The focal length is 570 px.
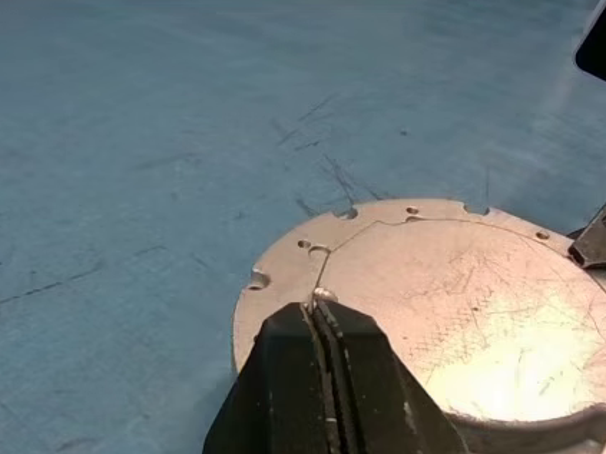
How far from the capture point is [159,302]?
0.532 feet

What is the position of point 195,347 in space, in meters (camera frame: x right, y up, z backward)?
(-0.029, -0.033, -0.149)

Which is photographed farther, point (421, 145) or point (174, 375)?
point (421, 145)

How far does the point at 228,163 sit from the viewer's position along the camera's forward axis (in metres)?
0.24

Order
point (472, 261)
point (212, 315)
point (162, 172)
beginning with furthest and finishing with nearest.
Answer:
point (162, 172)
point (212, 315)
point (472, 261)

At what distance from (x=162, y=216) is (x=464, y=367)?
127 millimetres

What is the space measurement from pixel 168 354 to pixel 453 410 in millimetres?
78

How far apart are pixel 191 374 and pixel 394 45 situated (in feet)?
1.08

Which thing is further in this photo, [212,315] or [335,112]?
[335,112]

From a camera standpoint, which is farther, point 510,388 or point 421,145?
point 421,145

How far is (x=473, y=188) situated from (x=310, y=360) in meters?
0.19

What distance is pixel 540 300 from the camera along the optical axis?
4.88 inches

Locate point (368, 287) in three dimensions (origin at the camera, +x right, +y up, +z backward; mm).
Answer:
(14, -13, -124)

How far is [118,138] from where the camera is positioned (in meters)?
0.25

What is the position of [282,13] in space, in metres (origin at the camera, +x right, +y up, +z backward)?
(-0.016, 0.164, -0.450)

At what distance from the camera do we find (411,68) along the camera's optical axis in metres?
0.37

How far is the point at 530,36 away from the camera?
47.2 cm

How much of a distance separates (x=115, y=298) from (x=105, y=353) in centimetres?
2.2

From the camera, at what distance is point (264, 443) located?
0.06 metres

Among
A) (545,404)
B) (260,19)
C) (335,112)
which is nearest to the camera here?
(545,404)

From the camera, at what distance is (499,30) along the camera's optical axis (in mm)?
475

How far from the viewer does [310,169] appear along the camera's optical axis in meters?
0.24

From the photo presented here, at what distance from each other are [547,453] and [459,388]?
0.060 ft
